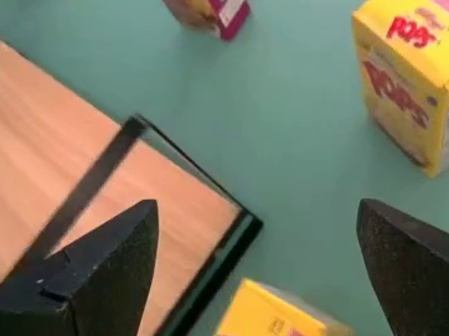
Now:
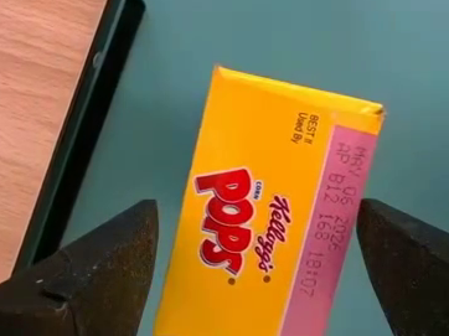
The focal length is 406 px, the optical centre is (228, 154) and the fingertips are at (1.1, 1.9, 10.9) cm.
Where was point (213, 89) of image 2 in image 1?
[240, 291]
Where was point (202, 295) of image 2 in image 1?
out of view
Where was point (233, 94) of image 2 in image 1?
[248, 297]
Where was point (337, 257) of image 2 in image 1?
out of view
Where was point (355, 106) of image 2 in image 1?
[307, 322]
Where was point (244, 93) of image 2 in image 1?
[254, 298]
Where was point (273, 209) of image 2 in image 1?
out of view
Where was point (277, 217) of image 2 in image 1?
out of view
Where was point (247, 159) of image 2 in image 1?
[244, 334]
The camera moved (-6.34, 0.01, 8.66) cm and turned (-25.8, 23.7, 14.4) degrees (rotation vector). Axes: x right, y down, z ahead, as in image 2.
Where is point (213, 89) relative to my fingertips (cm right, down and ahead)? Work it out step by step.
In image 1: (240, 291)
Lens distortion: small
With the camera's turn undone = (240, 291) rotated by (25.8, -23.7, -14.4) degrees = (78, 120)
Parallax in x = 78 − 213 = -135 px
Pixels from centre = 78 − 228 = -150 px
Depth = (focal length × move right − pixels from centre × move ahead) / parallax = (406 × (-6.34) − (-150) × 8.66) / (-135) = (-2574.04 − (-1299)) / (-135) = -1275.04 / (-135) = 9.4 cm
Right of the camera = (x − centre x) × depth / focal length = (213 − 228) × 9.4 / 406 = -0.3 cm
Down from the camera = (y − centre y) × depth / focal length = (89 − 154) × 9.4 / 406 = -1.5 cm
Offset = (right, down, depth) − fingertips = (-0.3, -1.5, 9.4) − (1.1, 1.9, 10.9) = (-1.4, -3.4, -1.5) cm
Between the fingers? no
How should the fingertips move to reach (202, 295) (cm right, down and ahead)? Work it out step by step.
In image 1: out of view, so can't triangulate
Estimated depth ≈ 9.7 cm
Right of the camera = (x − centre x) × depth / focal length = (202 − 228) × 9.7 / 406 = -0.6 cm
Down from the camera = (y − centre y) × depth / focal length = (295 − 154) × 9.7 / 406 = 3.4 cm
Offset = (right, down, depth) − fingertips = (-0.6, 3.4, 9.7) − (1.1, 1.9, 10.9) = (-1.7, 1.5, -1.2) cm
Between the fingers? maybe
